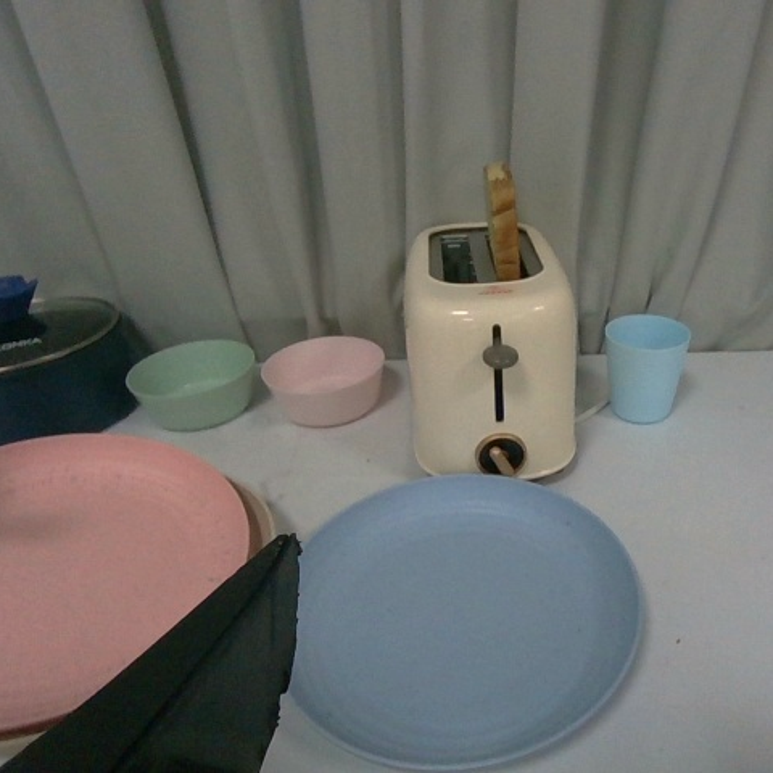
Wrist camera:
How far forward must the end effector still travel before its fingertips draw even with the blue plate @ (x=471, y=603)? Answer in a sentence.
Depth-wise, along the approach, the blue plate @ (x=471, y=603) lies in front of the fingers by 216 mm.
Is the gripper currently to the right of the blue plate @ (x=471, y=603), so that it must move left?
yes
